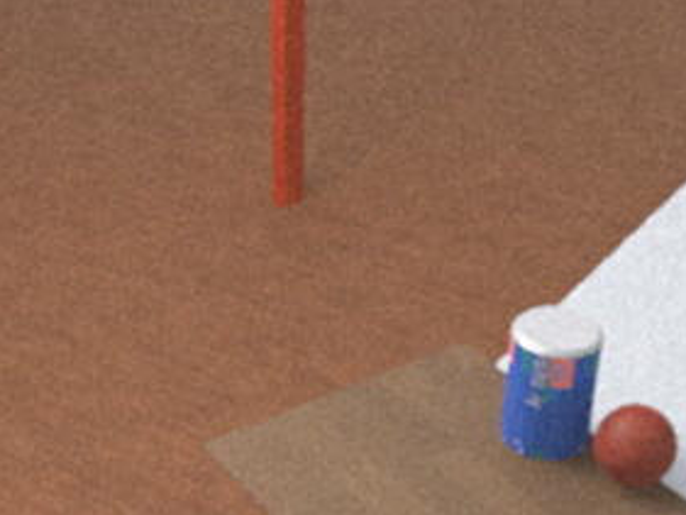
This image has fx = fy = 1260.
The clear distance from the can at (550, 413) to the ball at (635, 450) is 0.013 m.
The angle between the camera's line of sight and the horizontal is 29 deg.
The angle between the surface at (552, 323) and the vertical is 90 deg.
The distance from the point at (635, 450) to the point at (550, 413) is 0.076 m.
